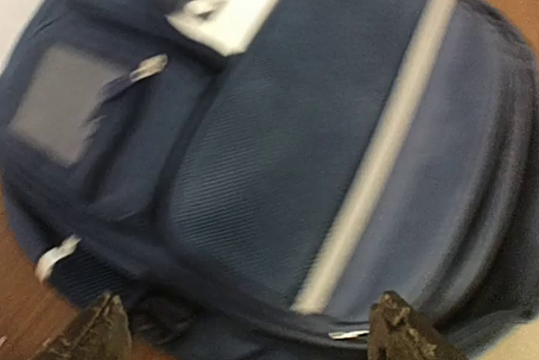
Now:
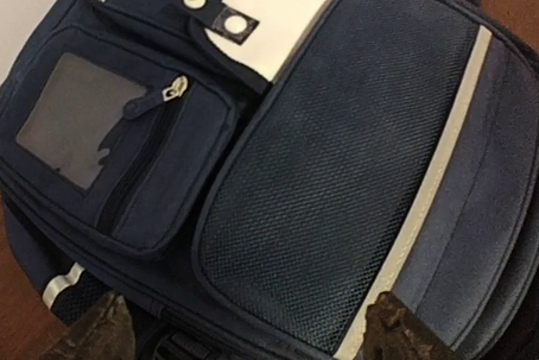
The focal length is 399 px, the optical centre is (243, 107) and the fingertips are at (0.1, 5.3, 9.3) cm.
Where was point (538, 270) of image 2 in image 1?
[507, 221]
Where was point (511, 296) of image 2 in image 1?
[479, 248]
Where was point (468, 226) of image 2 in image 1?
[430, 178]
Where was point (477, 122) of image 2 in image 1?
[434, 81]
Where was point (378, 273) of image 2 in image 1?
[338, 227]
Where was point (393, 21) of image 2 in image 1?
out of view
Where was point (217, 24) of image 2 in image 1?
[184, 6]
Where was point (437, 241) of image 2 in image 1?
[398, 194]
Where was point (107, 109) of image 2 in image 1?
[88, 92]
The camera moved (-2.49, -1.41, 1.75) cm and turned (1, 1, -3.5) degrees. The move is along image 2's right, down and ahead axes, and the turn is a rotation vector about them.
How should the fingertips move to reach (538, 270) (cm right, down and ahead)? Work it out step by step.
Same point in image 1: (507, 221)
Lens distortion: too large to triangulate
Estimated depth ≈ 17.1 cm
Right of the camera ≈ 16.8 cm
Down from the camera ≈ 9.2 cm
Offset = (right, down, depth) − fingertips = (16.8, 9.2, 17.1) − (0.1, 5.3, 9.3) = (16.7, 3.9, 7.8) cm
Between the fingers? no
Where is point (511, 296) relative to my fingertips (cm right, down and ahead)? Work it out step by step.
Same point in image 1: (479, 248)
Lens distortion: too large to triangulate
Estimated depth ≈ 16.5 cm
Right of the camera ≈ 14.5 cm
Down from the camera ≈ 10.2 cm
Offset = (right, down, depth) − fingertips = (14.5, 10.2, 16.5) − (0.1, 5.3, 9.3) = (14.4, 4.9, 7.2) cm
Between the fingers? no
